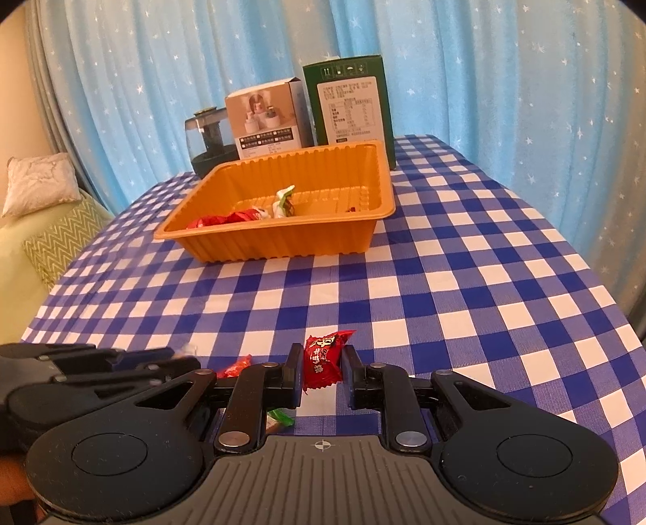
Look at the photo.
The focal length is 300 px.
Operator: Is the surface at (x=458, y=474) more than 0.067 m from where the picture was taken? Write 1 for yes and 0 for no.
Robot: 0
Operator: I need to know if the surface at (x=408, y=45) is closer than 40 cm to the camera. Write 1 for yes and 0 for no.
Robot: 0
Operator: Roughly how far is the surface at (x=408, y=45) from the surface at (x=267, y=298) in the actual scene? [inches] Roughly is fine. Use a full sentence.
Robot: The vector from the surface at (x=408, y=45) to the surface at (x=267, y=298) has a length of 27 in.
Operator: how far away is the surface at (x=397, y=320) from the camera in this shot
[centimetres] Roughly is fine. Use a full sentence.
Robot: The surface at (x=397, y=320) sits 24 cm from the camera.
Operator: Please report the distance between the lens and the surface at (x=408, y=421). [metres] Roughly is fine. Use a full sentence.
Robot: The surface at (x=408, y=421) lies at roughly 0.06 m from the camera.
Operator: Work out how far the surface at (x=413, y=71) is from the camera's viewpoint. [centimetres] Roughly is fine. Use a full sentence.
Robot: In camera coordinates, the surface at (x=413, y=71) has a depth of 58 cm.
